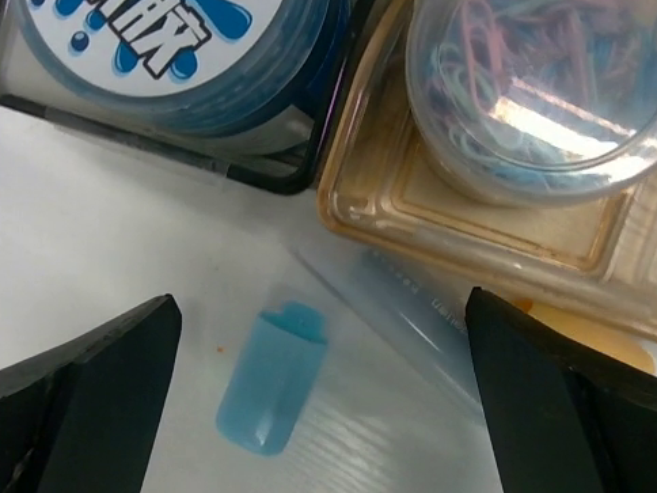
Out of the spot at (394, 471) and the spot at (45, 113), which one is the farther away?
Answer:
The spot at (394, 471)
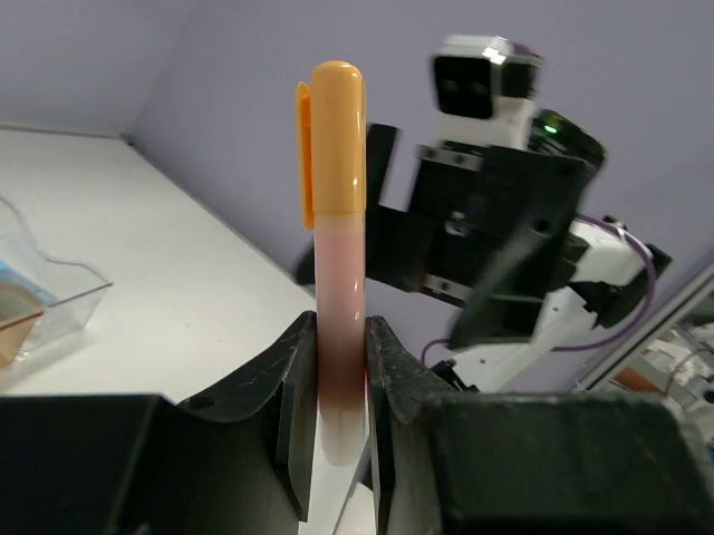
Out of the spot at (375, 322) and the spot at (133, 272), which one is the farther away?
Answer:
The spot at (133, 272)
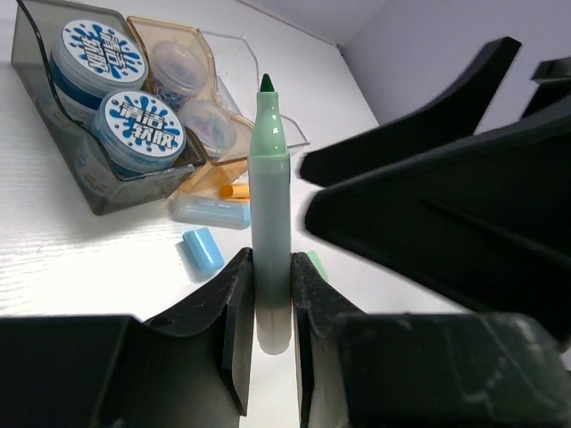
Out of the spot at (404, 194) and the spot at (504, 409), which one is the farther away?
Answer:
The spot at (404, 194)
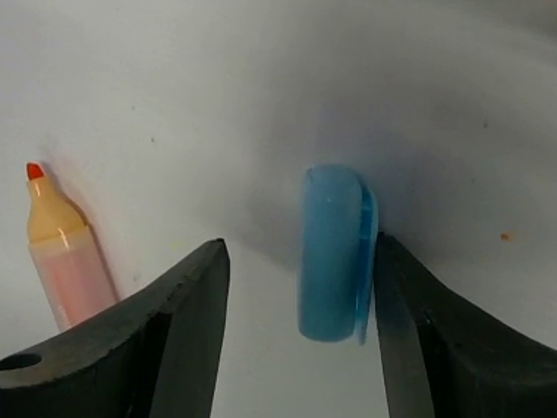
Out of the spot at (381, 79) and the spot at (90, 232), which one is the farther away?
Answer:
The spot at (90, 232)
